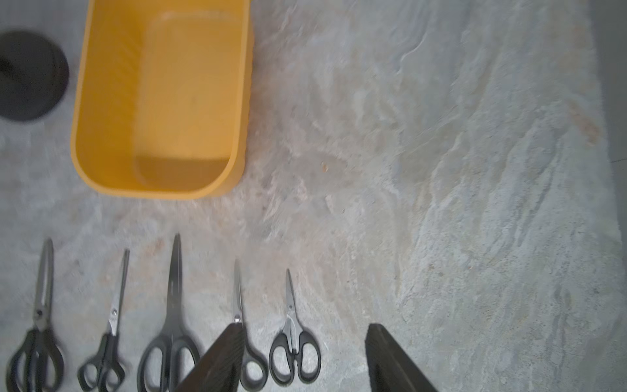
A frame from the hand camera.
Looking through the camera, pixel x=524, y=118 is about twenty-seven centimetres away.
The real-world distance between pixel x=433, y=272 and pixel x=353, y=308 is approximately ten centimetres.
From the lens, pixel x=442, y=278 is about twenty-six centimetres away.
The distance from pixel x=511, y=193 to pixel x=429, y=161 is ten centimetres.
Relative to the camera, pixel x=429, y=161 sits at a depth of twenty-seven centimetres.
